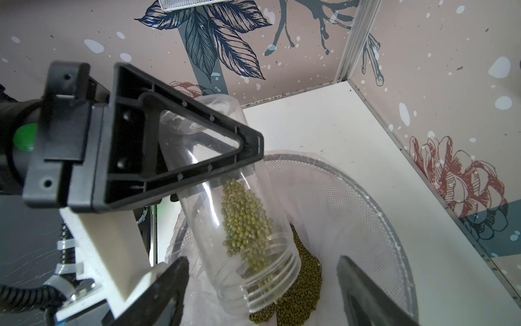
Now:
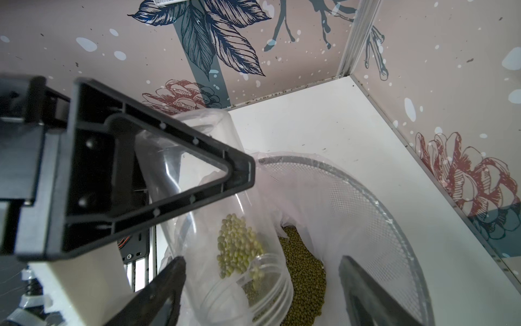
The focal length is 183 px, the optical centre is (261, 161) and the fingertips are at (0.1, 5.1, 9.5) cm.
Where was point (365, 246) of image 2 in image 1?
[358, 239]
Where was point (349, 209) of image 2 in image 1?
[343, 205]
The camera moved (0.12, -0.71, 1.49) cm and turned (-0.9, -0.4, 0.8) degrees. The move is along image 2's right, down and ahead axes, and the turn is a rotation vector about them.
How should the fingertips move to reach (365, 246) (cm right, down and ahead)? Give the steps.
Same point in image 1: (358, 239)
Lens distortion: small
Corrected for the turn = (358, 239) rotated by (0.9, 0.4, -0.8) degrees = (360, 235)
Parallax in y = 235 − 246 = -11 px
Pixels from centre = 235 − 161 = 74 px
Depth = (focal length × move down − pixels from centre × move ahead) / parallax = (183 × (-0.71) − 74 × 1.49) / (-11) = (-129.93 − 110.26) / (-11) = -240.19 / (-11) = 21.8 cm
Right of the camera ≈ 12.5 cm
Down from the camera ≈ 9.5 cm
From the fingertips = (right, down, depth) − fingertips = (12.5, 9.5, 21.8) − (0.1, 5.1, 9.5) = (12.4, 4.4, 12.3) cm
Is that point where the fingertips would close? no
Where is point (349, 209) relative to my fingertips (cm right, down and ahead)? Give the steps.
Same point in image 1: (343, 205)
Lens distortion: small
Corrected for the turn = (343, 205) rotated by (0.9, 0.4, -0.8) degrees = (345, 201)
Parallax in y = 201 − 209 = -8 px, too small to triangulate
Depth by eye ≈ 22.5 cm
Right of the camera ≈ 10.9 cm
Down from the camera ≈ 5.6 cm
From the fingertips = (right, down, depth) − fingertips = (10.9, 5.6, 22.5) − (0.1, 5.1, 9.5) = (10.8, 0.5, 13.0) cm
Is that point where the fingertips would close? no
